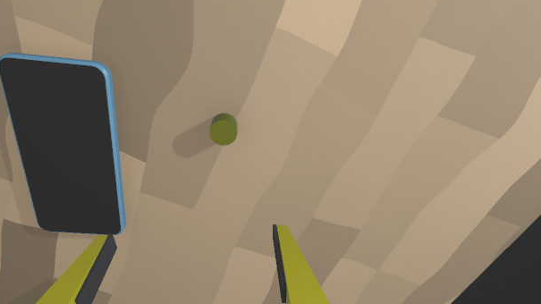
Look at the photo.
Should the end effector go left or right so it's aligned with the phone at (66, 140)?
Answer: left
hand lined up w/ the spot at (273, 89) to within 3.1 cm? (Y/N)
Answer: N
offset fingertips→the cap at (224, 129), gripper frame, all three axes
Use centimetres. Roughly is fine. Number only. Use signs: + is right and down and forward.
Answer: [1, -3, 7]
